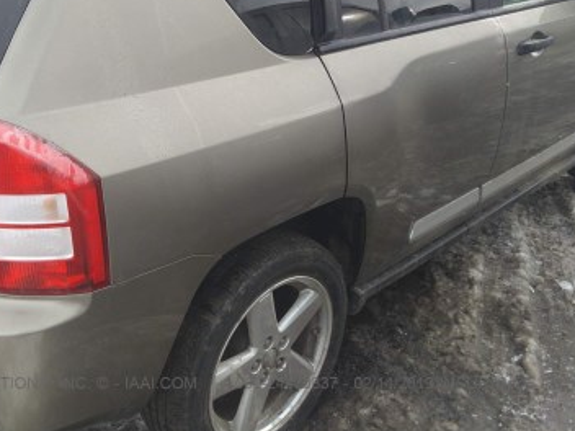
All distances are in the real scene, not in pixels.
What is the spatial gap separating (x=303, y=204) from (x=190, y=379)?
0.59 m

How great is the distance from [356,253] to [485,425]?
0.76 meters

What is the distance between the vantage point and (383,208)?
2536 millimetres

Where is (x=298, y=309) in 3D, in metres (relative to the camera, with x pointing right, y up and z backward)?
(0.03, -0.30, -2.40)

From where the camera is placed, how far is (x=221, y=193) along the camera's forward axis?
1903 mm

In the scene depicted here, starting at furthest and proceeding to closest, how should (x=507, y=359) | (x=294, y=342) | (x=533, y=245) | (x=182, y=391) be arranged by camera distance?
(x=533, y=245)
(x=507, y=359)
(x=294, y=342)
(x=182, y=391)

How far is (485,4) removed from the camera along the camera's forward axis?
2.87 m

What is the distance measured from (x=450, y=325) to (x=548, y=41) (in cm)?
124

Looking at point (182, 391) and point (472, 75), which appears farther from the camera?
point (472, 75)

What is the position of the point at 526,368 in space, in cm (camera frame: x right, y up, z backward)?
(92, -59, -299)

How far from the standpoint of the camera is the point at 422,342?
3.09 metres

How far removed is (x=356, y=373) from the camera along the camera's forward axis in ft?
9.53

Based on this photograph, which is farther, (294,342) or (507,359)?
(507,359)

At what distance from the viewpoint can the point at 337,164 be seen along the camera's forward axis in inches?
87.8

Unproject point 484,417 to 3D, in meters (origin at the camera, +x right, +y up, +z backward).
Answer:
(0.69, -0.71, -2.73)

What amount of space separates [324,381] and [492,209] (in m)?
1.19

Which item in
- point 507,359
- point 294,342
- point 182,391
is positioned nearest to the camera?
point 182,391

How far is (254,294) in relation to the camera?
6.99ft

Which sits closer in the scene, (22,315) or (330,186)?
(22,315)

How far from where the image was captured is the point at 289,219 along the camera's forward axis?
2.22 m

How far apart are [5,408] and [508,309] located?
2.28 meters

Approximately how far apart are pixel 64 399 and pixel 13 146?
65 centimetres

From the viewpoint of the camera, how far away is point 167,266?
6.06ft
